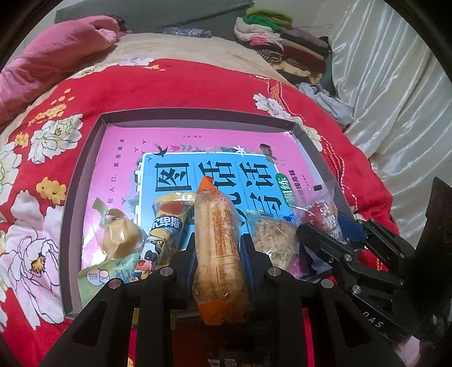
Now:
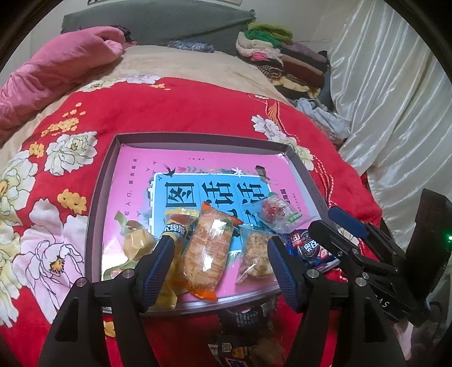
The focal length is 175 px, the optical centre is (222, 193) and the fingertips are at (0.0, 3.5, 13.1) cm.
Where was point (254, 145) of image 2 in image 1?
[258, 122]
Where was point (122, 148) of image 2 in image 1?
[108, 128]
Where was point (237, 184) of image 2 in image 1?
[240, 163]
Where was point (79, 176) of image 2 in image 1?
[60, 162]
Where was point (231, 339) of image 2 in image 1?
[236, 354]
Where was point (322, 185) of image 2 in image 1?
[333, 167]
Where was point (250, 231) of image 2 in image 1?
[258, 219]
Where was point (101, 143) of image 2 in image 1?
[87, 126]
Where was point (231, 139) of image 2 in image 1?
[232, 115]
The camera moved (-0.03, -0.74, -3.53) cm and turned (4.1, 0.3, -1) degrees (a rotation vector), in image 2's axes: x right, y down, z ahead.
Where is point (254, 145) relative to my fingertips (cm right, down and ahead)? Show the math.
Match in image 1: (258, 122)
Lens distortion: small
With the camera's turn undone = (258, 122) rotated by (-4.1, -0.3, 1) degrees = (257, 137)
Shift in y = 137 - 145 = -8 px, too small to triangulate
Depth by eye ≈ 29.3 cm
Right of the camera ≈ 5.6 cm
Down from the camera ≈ -8.3 cm
From the fingertips = (right, down, depth) - fingertips = (5.6, -8.3, 29.3) - (0.0, 3.5, 13.1) = (5.6, -11.8, 16.2) cm
Would the fingertips close on that exact spot? no
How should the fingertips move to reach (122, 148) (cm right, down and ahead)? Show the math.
Match in image 1: (108, 128)
Lens distortion: too large to triangulate
Depth by eye ≈ 22.1 cm
Right of the camera ≈ -14.7 cm
Down from the camera ≈ -6.6 cm
From the fingertips = (right, down, depth) - fingertips = (-14.7, -6.6, 22.1) - (0.0, 3.5, 13.1) = (-14.7, -10.1, 9.0) cm
Would the fingertips close on that exact spot? no
